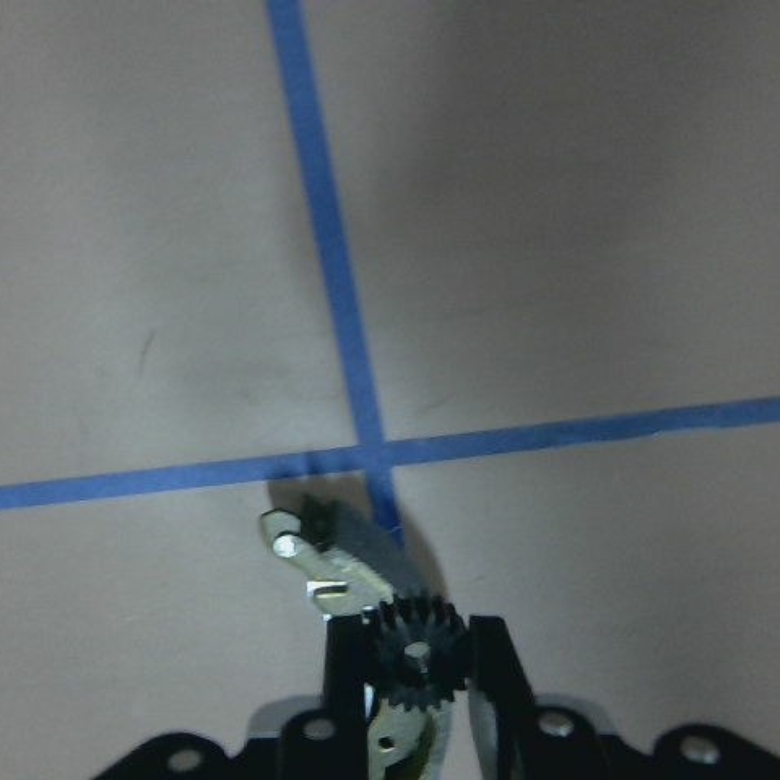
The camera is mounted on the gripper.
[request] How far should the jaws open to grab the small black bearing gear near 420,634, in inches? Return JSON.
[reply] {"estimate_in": 0.7}
